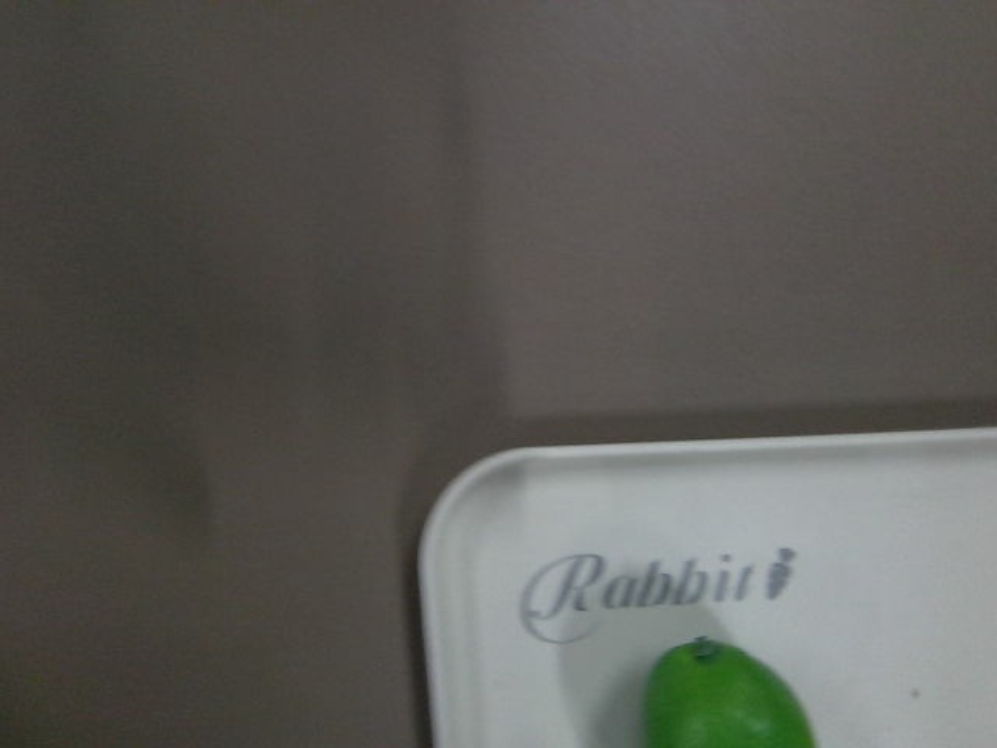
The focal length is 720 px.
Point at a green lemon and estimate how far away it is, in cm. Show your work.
Position in the image: (714, 697)
Endpoints: (647, 692), (792, 692)
Span in pixels = 792 - 647 = 145 px
Real span ≈ 4.4 cm
Depth = focal length * real span / span in pixels = 720 * 4.4 / 145 = 21.8 cm
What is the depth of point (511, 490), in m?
0.241
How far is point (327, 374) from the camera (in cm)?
23.5
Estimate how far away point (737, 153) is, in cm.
24.2
